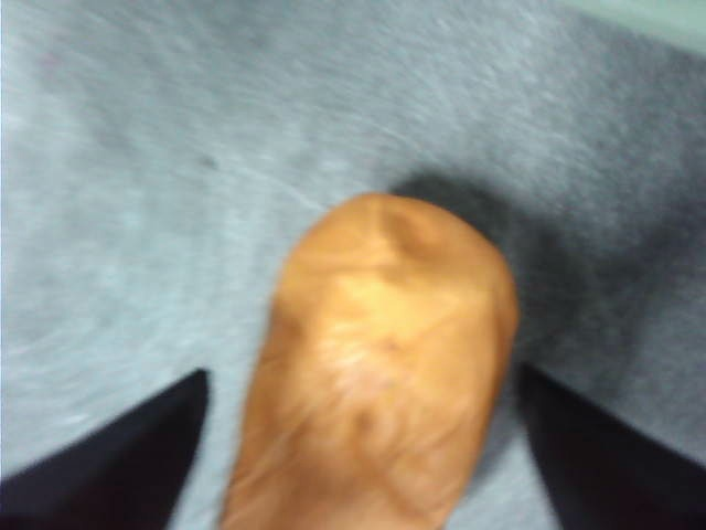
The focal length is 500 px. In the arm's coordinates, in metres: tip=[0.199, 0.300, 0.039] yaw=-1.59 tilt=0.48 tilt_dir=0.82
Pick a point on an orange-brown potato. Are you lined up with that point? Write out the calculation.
Orange-brown potato: pixel (381, 364)
Where the gripper would land: (365, 382)
Offset right in the picture ≈ 0.015 m
Offset up in the picture ≈ 0.014 m
Picture right, in the arm's axes = (cos(yaw), sin(yaw)) = (cos(-1.59), sin(-1.59)) = (-0.019, -1.000)
Picture up, in the arm's axes = (-sin(yaw), cos(yaw)) = (1.000, -0.019)
Move = offset right · picture right + offset up · picture up = 0.015 · (-0.019, -1.000) + 0.014 · (1.000, -0.019) = (0.014, -0.015) m
New position = tip + move = (0.199, 0.300) + (0.014, -0.015) = (0.213, 0.285) m
Distance to move = √(0.014² + (-0.015)²) = 0.021 m
Lined up (within 0.02 m)? 0.021 ≥ 0.02, so no
